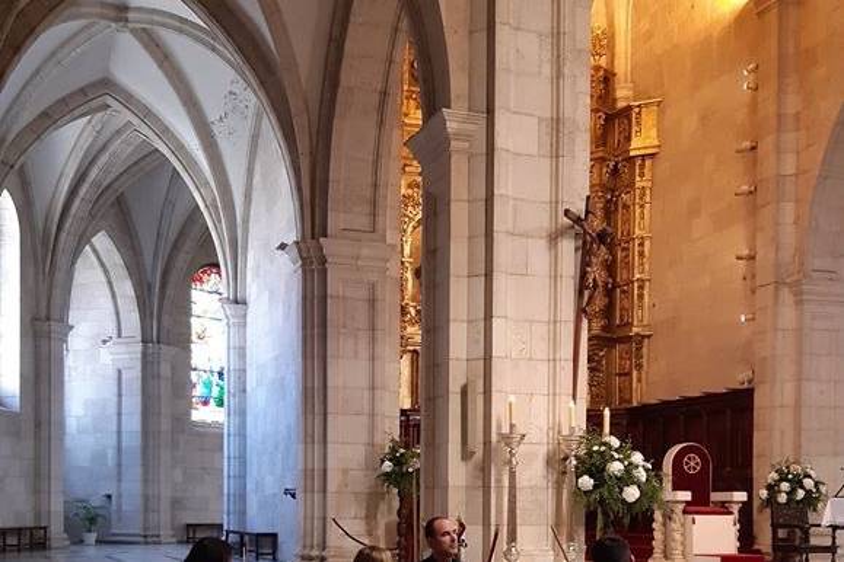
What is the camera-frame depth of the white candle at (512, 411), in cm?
993.8
